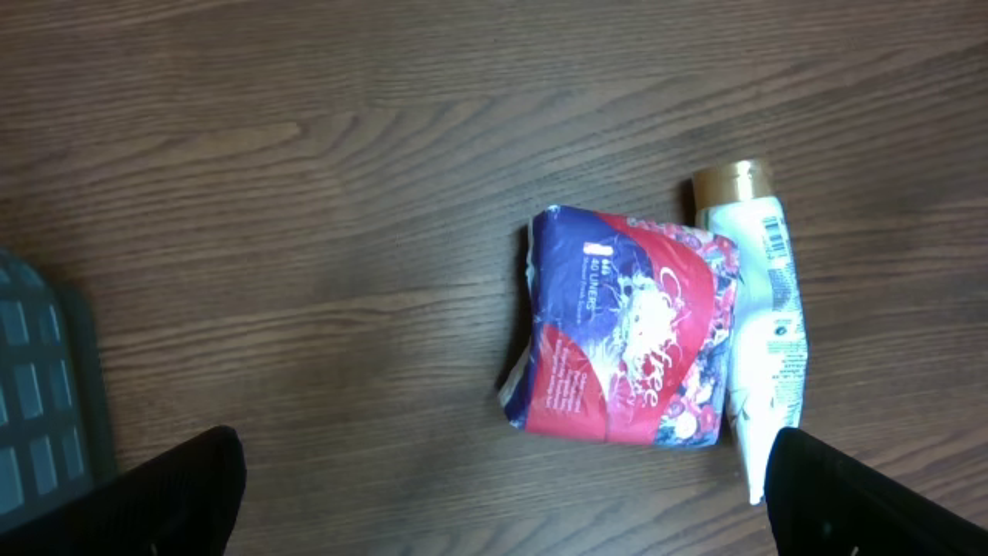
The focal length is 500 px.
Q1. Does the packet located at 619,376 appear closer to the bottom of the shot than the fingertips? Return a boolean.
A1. False

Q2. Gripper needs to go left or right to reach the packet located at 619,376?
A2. Right

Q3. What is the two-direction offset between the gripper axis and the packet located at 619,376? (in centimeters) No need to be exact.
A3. Right by 7 cm, then down by 10 cm

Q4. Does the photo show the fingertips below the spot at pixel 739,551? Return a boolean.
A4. False

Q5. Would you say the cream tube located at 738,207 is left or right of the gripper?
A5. Right

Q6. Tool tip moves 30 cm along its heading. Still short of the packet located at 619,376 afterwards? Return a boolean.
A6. False

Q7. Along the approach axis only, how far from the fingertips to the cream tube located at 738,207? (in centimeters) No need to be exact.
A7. 23 cm

